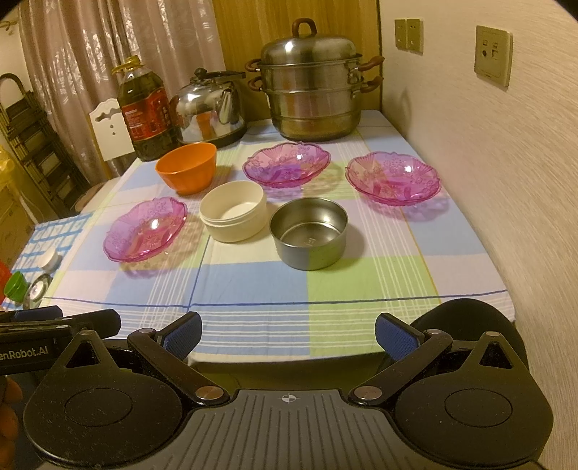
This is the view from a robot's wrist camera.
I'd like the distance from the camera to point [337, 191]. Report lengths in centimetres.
50.8 cm.

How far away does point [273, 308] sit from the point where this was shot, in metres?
0.345 m.

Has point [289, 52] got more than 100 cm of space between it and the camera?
Nope.

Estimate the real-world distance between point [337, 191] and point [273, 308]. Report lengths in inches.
10.8 in.

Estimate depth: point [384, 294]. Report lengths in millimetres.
334 mm.

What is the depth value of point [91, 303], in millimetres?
386 mm.

